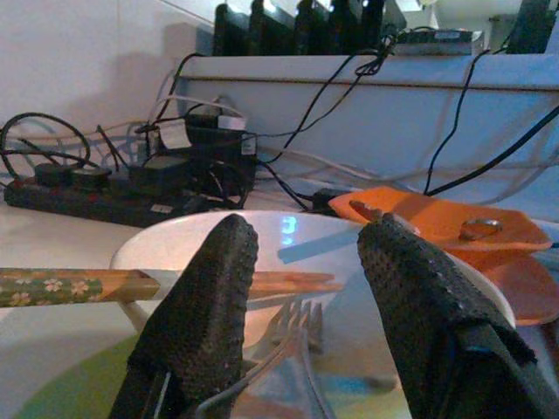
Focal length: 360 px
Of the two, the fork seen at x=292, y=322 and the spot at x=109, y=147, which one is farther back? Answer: The spot at x=109, y=147 is the more distant one.
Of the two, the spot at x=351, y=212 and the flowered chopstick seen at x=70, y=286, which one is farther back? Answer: The spot at x=351, y=212 is the more distant one.
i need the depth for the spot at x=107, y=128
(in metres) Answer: The depth is 0.618 m.
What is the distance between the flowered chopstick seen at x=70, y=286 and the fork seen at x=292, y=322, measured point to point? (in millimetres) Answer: Around 122 mm, point to point.
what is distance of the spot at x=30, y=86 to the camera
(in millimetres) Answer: 511 mm, roughly.
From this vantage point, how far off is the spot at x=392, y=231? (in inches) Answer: The spot at x=392, y=231 sits about 3.5 in away.
